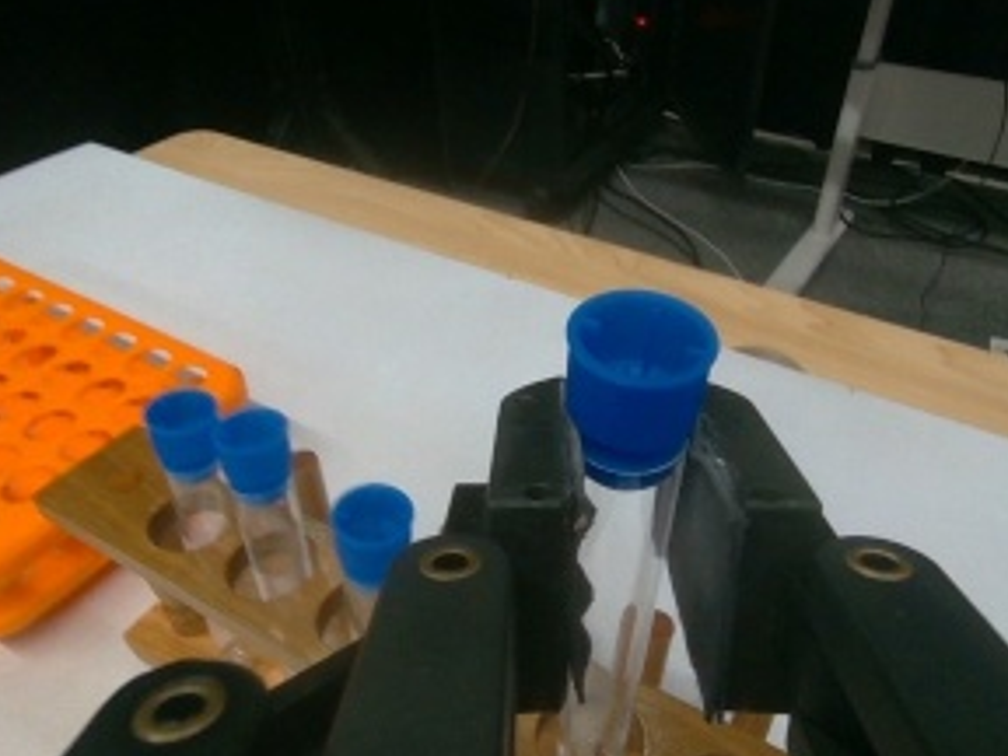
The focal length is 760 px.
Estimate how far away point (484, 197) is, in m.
1.690
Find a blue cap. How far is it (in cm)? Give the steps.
Location: (372, 509)
Edge pixels: (372, 484), (372, 586)
Span in the image = 586 - 484 = 102 px
Actual span ≈ 2.0 cm
Depth = focal length × actual span / span in the image = 760 × 2.0 / 102 = 14.9 cm
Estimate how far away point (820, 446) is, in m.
0.343
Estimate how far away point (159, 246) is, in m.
0.480
